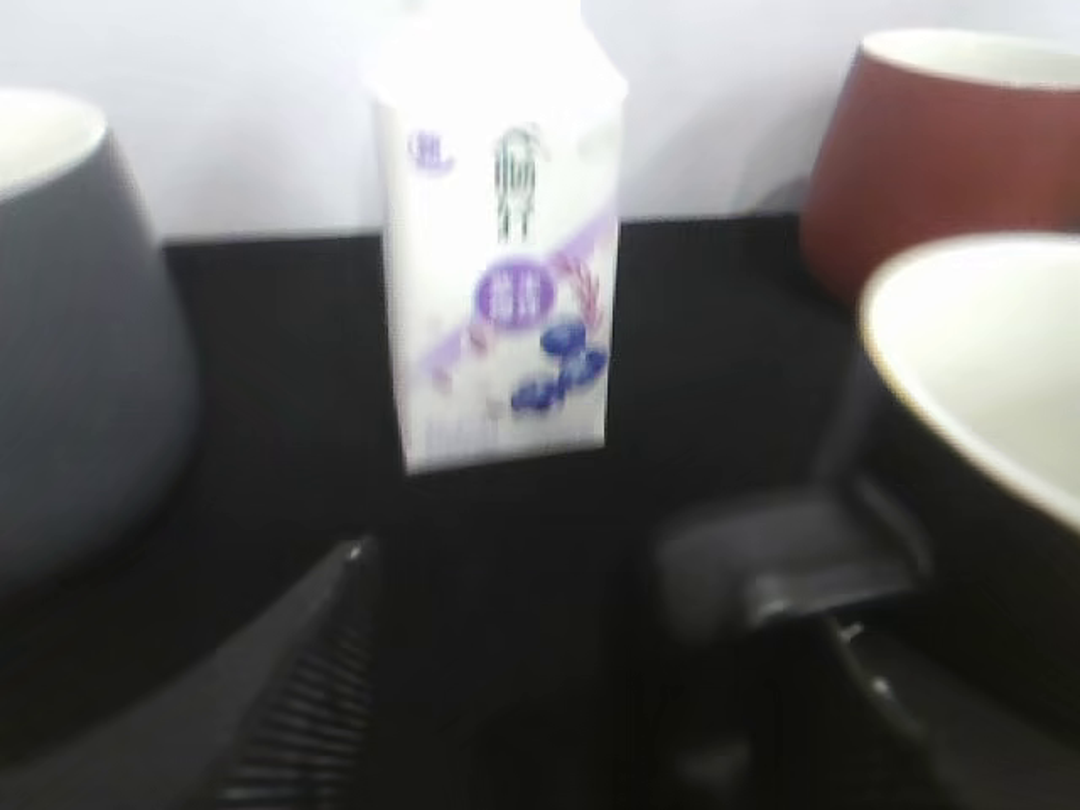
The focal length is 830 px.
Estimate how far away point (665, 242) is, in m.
0.33
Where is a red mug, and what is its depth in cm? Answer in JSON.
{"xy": [954, 134], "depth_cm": 24.6}
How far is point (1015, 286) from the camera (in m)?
0.13
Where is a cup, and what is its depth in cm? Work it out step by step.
Location: (95, 346)
Edges: (98, 110), (98, 550)
Size in the image = 550 − 110 = 440 px
True size ≈ 9.2 cm
Depth = focal length × true size ÷ size in the image = 830 × 9.2 ÷ 440 = 17.4 cm
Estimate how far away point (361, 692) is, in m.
0.12
